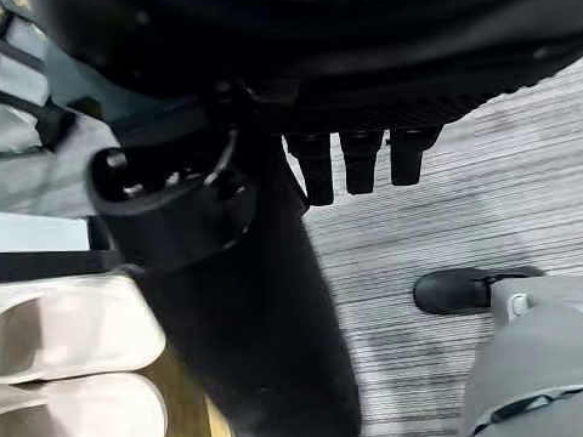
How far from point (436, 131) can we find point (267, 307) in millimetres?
72

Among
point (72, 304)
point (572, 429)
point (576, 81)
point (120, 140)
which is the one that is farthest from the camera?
point (576, 81)

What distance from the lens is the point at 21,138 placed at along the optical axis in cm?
89.1

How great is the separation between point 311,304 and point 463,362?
571 mm

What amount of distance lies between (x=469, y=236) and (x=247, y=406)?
552mm

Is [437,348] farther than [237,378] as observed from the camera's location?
Yes

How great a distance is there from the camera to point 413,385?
0.559 m

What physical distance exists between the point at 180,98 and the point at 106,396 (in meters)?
0.400

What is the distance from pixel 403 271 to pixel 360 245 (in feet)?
0.269

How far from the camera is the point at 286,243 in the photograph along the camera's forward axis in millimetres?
60

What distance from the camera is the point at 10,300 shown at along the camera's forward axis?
14.04 inches

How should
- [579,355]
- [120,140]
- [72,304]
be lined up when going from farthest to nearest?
1. [72,304]
2. [579,355]
3. [120,140]

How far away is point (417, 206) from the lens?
1.895 feet

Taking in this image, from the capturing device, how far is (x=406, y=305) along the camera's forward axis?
57.1 centimetres

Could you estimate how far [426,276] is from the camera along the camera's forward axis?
0.559 meters

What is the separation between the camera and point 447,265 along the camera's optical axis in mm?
554

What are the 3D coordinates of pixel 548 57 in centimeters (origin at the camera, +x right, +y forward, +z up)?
(3.6, 5.0, 2.3)

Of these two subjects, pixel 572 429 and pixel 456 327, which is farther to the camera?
pixel 456 327

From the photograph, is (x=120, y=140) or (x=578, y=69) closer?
(x=120, y=140)

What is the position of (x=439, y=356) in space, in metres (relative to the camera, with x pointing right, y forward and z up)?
(0.227, 0.548, -0.212)

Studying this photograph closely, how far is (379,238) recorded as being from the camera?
595mm

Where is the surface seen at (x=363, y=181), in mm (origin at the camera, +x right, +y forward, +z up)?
(29, 144, 15)

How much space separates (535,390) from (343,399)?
115mm
